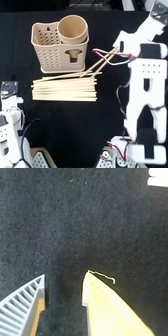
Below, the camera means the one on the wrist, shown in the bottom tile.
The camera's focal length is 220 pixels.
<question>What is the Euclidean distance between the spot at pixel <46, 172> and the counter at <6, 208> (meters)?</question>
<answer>0.032 m.</answer>
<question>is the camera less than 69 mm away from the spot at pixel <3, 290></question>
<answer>No.</answer>
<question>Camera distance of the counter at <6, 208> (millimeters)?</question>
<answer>125 mm.</answer>
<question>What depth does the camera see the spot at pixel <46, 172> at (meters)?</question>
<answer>0.121 m.</answer>
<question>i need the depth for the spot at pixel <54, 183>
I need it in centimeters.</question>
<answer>12.2 cm.</answer>
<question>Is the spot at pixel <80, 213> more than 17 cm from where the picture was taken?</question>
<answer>No.</answer>
